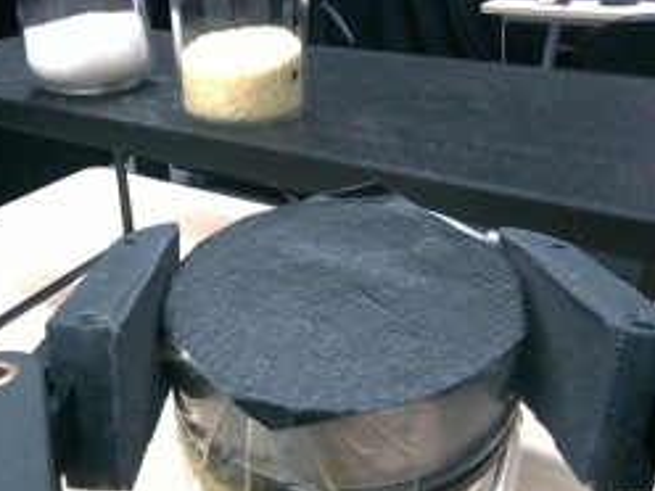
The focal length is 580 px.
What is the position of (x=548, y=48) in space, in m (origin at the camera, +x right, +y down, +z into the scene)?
(0.687, -0.618, 1.824)

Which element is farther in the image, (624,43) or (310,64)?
(624,43)

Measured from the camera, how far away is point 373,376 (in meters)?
0.062

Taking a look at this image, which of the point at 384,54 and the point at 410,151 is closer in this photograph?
the point at 410,151

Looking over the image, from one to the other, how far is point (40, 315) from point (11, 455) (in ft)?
1.572

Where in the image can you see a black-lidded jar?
(344, 307)

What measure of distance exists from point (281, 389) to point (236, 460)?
12mm

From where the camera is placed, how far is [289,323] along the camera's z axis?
70 millimetres

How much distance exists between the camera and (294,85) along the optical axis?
9.60 inches

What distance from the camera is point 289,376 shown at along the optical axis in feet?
0.203

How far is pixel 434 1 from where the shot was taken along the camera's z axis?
2.158 m

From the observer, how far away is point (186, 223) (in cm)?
62.9

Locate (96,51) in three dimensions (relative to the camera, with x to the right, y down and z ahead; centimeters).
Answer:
(-11.2, -9.4, 26.7)

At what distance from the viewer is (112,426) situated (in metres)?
0.066

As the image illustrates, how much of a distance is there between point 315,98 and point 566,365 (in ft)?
0.749

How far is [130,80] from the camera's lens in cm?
28.8

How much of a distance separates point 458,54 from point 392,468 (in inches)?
92.24

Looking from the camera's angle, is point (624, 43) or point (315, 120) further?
point (624, 43)
